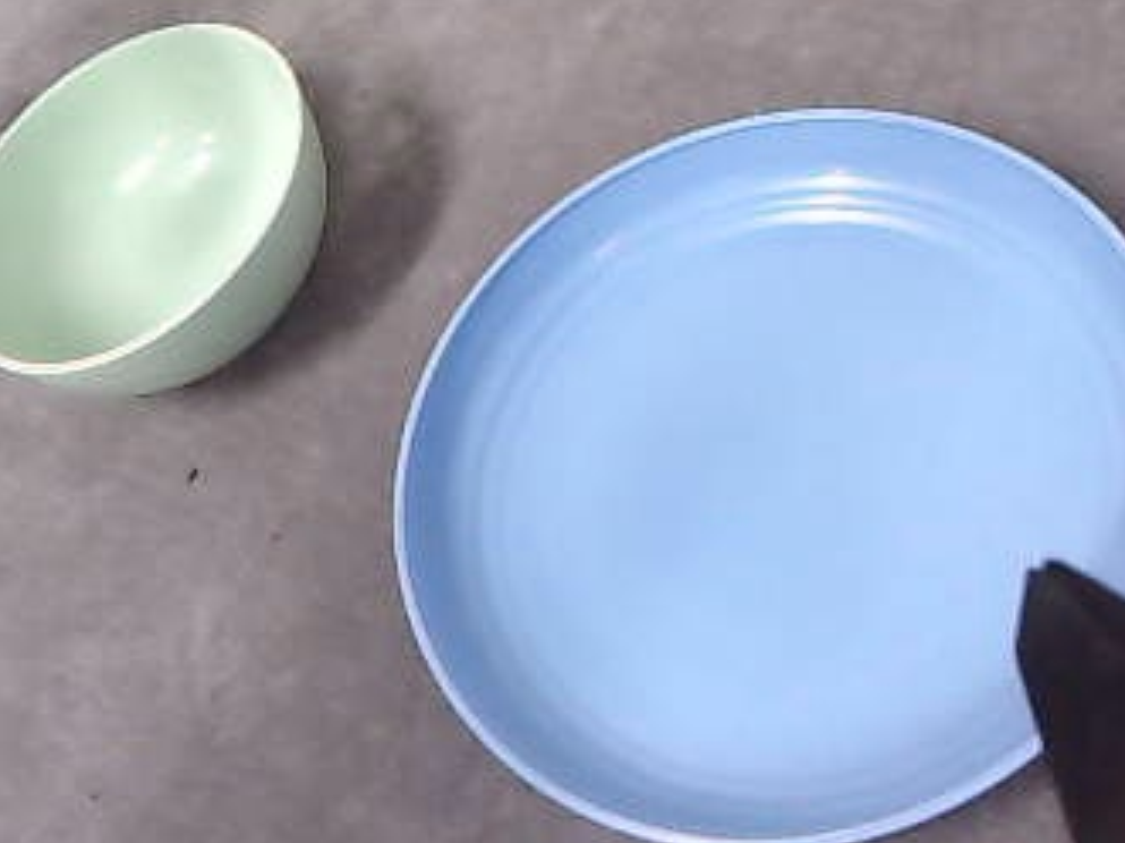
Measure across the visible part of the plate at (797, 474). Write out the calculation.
Real size ≈ 19.7 cm
Edges: (537, 788), (1042, 168)
Size in the image = √((1042 − 537)² + (788 − 168)²) = 800 px
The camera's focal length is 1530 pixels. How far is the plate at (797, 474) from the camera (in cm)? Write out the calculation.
Depth = focal length × real size ÷ size in the image = 1530 × 19.7 ÷ 800 = 37.7 cm
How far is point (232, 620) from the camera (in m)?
0.450
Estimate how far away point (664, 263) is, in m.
0.443
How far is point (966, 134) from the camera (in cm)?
40.1
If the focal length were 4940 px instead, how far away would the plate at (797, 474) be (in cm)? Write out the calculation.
Depth = focal length × real size ÷ size in the image = 4940 × 19.7 ÷ 800 = 121.6 cm
